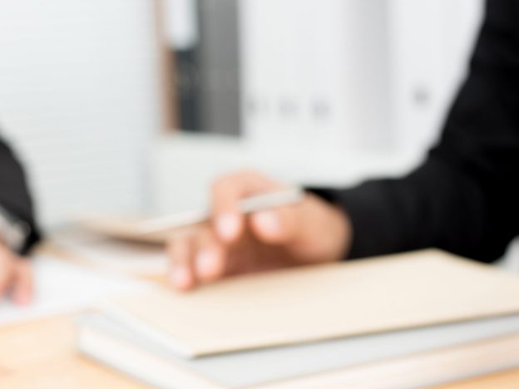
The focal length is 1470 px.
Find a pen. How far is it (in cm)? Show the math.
Location: (203, 216)
Opposite edges: (136, 229), (303, 192)
Size in pixels = √((303 − 136)² + (229 − 192)²) = 171 px
Physical size ≈ 12.4 cm
Depth = focal length × physical size / size in pixels = 1470 × 12.4 / 171 = 106.6 cm
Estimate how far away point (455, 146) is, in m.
1.271
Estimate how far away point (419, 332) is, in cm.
87.4
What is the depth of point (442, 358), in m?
0.850
